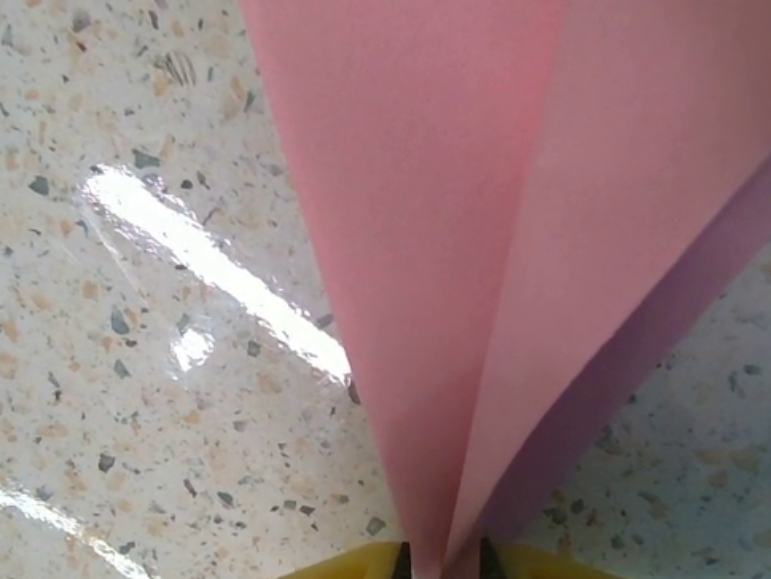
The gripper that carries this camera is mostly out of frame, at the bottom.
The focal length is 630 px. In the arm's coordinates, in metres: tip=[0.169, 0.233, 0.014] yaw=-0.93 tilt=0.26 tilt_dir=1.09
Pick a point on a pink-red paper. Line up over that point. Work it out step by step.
Pink-red paper: at (524, 136)
Spot straight below the gripper: (446, 573)
Gap right in the image ≈ 0.010 m
Gap up in the image ≈ 0.062 m
Image right, in the arm's axes = (cos(yaw), sin(yaw)) = (cos(-0.93), sin(-0.93)) = (0.598, -0.802)
Image up, in the arm's axes = (-sin(yaw), cos(yaw)) = (0.802, 0.598)
Move = gap right * image right + gap up * image up = 0.010 * (0.598, -0.802) + 0.062 * (0.802, 0.598) = (0.056, 0.029) m
Target = tip + move = (0.169, 0.233) + (0.056, 0.029) = (0.225, 0.262) m
Length of the move = sqrt(0.056^2 + 0.029^2) = 0.063 m
Lined up before moving (within 0.02 m)? 0.063 >= 0.02, so no
